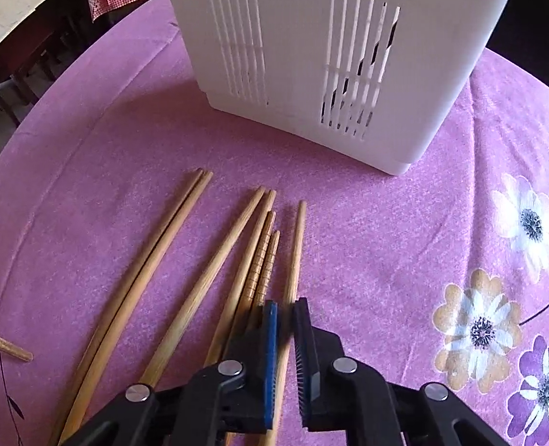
Depth of the surface at <314, 393> from the viewer? A rough figure will do. 7 cm.
Depth of the surface at <402, 416> from the viewer? A rough figure will do. 6 cm.
Depth of the surface at <404, 202> from the viewer? A rough figure will do. 15 cm.
Depth of the surface at <339, 443> from the viewer? A rough figure will do. 10 cm.
Depth of the surface at <393, 73> from the viewer? A rough figure will do. 10 cm.
Depth of the surface at <396, 37> from the viewer? A rough figure will do. 8 cm.
